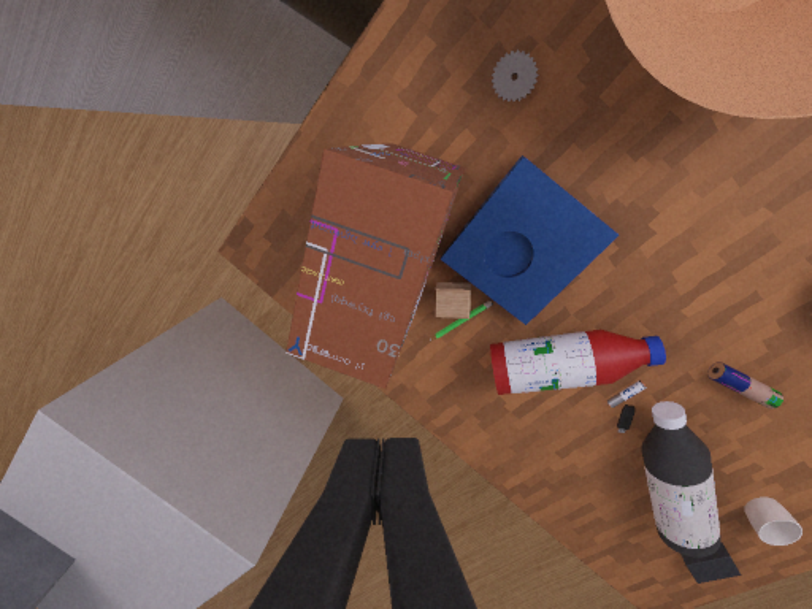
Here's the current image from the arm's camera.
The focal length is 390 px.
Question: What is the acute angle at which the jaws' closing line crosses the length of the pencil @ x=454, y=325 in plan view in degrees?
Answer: 37 degrees

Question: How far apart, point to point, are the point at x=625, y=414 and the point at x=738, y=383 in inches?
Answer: 4in

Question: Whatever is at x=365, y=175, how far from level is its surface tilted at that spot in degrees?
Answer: 0 degrees

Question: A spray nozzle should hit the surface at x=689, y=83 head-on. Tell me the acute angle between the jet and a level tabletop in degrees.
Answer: 31 degrees

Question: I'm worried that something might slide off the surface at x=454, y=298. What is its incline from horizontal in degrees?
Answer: 2 degrees

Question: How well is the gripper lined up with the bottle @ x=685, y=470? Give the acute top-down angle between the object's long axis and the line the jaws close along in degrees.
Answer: 72 degrees

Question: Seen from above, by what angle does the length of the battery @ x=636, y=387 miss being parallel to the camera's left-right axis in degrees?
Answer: 48 degrees

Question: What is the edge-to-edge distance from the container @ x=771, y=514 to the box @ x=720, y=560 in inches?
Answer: 2in

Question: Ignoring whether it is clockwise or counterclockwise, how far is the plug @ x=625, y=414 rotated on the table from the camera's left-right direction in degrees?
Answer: 88 degrees

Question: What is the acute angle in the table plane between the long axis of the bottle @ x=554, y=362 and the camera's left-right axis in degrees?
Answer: 14 degrees

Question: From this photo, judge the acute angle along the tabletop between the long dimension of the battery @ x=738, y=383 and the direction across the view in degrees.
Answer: 25 degrees

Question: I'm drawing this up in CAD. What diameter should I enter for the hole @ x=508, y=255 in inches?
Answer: 2in

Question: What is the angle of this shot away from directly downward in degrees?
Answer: 25 degrees

